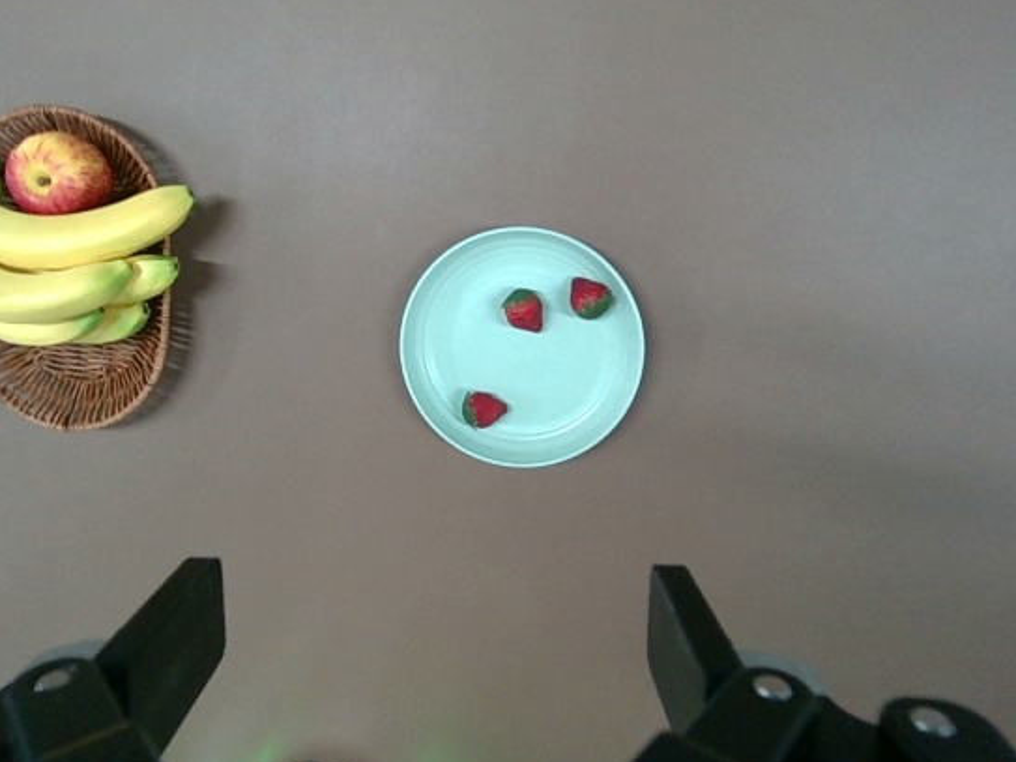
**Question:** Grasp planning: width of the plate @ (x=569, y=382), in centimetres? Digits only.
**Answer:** 20.2

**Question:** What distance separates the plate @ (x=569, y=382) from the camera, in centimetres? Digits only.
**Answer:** 60.9

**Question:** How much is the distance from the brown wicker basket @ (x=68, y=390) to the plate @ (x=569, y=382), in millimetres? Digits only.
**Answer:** 457

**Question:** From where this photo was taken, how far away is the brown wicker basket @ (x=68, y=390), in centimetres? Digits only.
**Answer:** 66.2

